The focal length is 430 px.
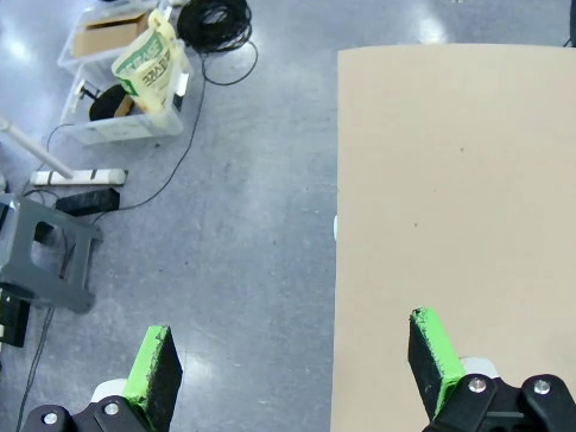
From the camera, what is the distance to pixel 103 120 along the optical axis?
67.38 inches

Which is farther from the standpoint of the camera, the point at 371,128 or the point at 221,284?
the point at 221,284

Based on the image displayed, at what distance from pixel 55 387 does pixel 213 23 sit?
1821 mm

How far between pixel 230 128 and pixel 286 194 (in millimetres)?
385

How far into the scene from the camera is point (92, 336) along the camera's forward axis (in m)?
1.577

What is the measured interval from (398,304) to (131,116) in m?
1.546

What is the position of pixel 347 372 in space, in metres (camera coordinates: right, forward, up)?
(0.052, 0.365, -0.140)

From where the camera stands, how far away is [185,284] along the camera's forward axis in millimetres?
1533

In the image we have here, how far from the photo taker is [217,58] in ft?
6.020

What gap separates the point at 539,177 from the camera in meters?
0.384

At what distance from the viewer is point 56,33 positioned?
2.334 m

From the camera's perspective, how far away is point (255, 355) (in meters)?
1.376

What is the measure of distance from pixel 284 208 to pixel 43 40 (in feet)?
6.989

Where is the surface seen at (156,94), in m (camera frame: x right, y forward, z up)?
(-0.526, 1.604, 0.481)

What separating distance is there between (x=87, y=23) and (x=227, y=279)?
1.556 metres

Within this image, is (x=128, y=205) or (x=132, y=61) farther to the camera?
(x=128, y=205)

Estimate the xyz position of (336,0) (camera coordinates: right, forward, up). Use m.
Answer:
(0.211, 1.784, 0.986)

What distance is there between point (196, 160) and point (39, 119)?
3.771 ft

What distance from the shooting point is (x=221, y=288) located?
1.488 metres

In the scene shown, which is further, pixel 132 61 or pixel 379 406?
pixel 132 61

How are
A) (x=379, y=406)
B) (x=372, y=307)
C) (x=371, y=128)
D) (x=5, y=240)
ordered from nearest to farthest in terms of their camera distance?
(x=379, y=406)
(x=372, y=307)
(x=371, y=128)
(x=5, y=240)

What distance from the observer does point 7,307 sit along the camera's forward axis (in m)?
1.693

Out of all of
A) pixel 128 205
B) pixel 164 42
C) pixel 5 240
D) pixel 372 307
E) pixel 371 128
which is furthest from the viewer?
pixel 128 205
